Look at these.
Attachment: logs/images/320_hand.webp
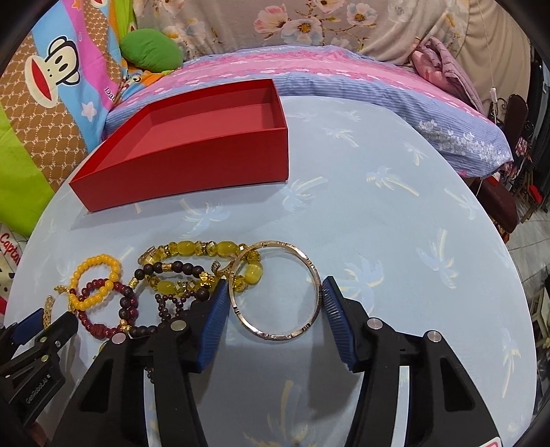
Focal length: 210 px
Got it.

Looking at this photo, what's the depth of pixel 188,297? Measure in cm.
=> approx. 12.0 cm
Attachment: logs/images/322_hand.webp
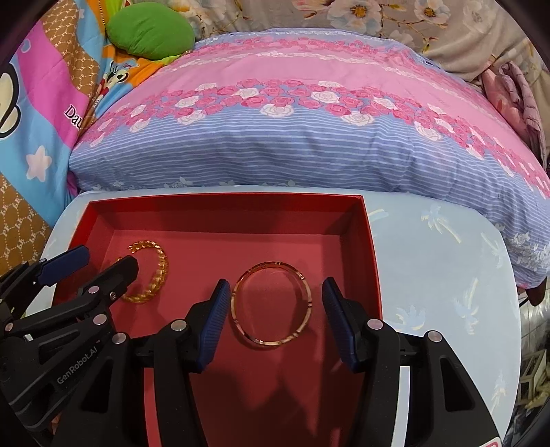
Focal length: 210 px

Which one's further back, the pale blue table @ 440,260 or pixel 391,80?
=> pixel 391,80
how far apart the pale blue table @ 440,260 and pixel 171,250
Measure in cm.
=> approx. 23.8 cm
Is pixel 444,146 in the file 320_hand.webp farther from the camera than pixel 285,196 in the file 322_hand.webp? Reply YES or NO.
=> YES
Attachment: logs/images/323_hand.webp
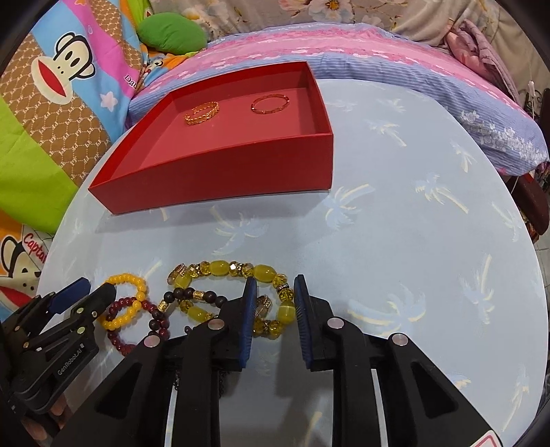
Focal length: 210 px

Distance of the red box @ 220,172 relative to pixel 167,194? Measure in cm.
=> approx. 6.0 cm
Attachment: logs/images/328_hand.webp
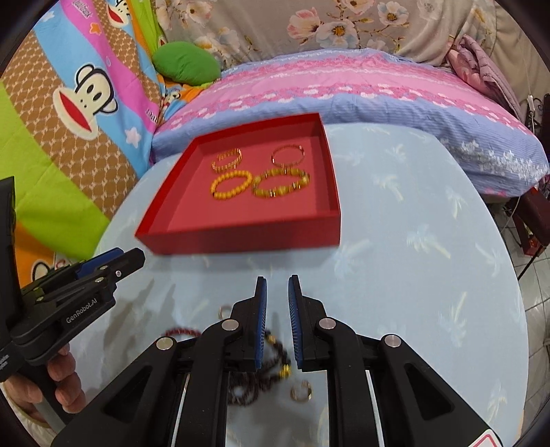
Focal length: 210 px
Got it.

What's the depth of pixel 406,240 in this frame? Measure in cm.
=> approx. 19.6 cm
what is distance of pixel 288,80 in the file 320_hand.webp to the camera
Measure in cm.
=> approx. 36.7 cm
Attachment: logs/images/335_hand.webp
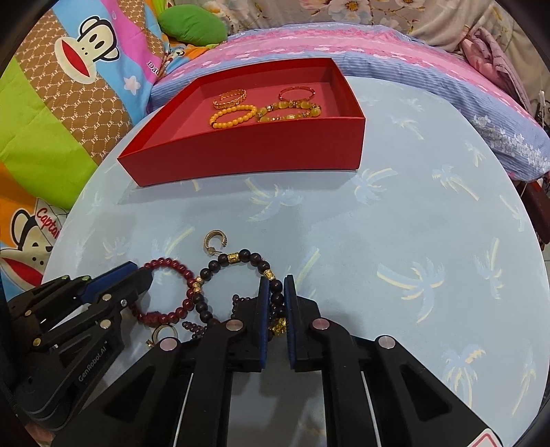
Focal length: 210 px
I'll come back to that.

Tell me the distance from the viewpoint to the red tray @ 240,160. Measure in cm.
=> approx. 17.2 cm
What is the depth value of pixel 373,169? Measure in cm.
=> approx. 16.7 cm
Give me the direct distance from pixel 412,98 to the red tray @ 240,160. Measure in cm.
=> approx. 30.1 cm
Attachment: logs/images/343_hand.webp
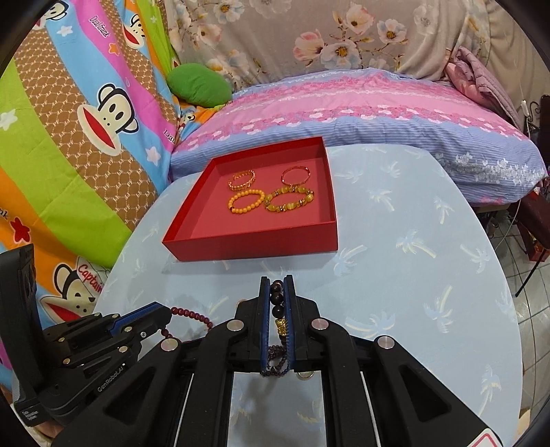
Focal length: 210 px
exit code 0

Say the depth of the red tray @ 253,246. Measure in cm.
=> approx. 25.9 cm
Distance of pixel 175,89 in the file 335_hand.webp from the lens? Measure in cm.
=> approx. 40.1 cm
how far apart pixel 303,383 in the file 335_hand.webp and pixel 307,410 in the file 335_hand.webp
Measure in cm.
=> approx. 1.8 cm
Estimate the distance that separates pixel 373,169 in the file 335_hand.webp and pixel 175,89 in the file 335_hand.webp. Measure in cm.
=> approx. 50.9 cm
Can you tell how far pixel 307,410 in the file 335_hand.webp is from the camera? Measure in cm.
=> approx. 8.7 cm
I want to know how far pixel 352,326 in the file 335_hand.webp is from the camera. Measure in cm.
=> approx. 10.9 cm
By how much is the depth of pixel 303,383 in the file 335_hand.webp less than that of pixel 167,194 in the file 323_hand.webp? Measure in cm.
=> 7.2 cm
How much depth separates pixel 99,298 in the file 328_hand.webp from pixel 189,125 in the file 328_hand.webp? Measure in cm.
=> approx. 37.8 cm
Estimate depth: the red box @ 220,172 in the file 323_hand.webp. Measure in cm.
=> approx. 14.7 cm
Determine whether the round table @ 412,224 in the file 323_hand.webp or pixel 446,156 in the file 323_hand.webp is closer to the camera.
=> the round table @ 412,224 in the file 323_hand.webp
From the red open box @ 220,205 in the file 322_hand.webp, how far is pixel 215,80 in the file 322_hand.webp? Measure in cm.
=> approx. 28.9 cm
